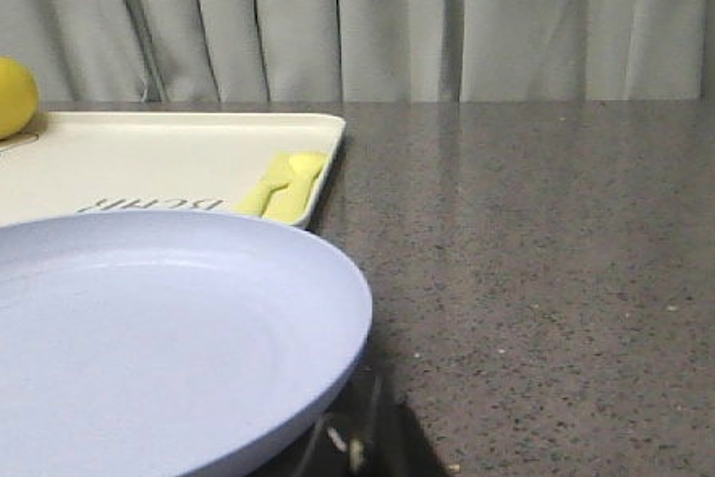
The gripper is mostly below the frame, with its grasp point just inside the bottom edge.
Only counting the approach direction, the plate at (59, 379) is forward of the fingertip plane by 7.0 inches.
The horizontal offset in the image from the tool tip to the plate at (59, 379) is 4.7 inches to the left.
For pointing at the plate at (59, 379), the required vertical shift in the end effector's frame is down.
